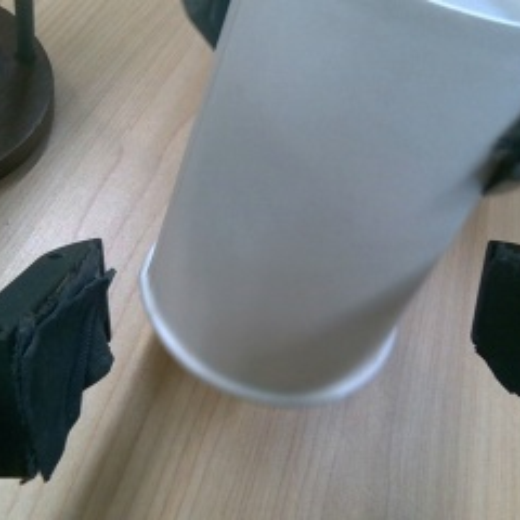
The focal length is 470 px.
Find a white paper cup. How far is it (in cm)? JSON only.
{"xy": [367, 94], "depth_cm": 6.8}
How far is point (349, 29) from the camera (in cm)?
6.4
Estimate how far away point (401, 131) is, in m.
0.070
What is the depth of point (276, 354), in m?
0.106
